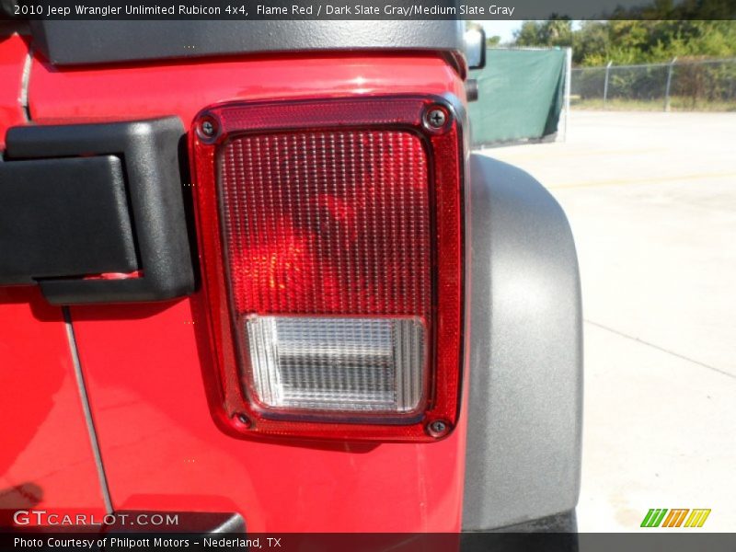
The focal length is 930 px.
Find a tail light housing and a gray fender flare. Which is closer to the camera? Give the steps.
Tail light housing: at (333, 264), depth ≈ 73.0 cm
Gray fender flare: at (521, 353), depth ≈ 94.3 cm
Compare the depths: 73.0 < 94.3
Closer: tail light housing
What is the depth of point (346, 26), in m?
0.708
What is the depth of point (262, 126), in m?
0.699
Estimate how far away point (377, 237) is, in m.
0.718
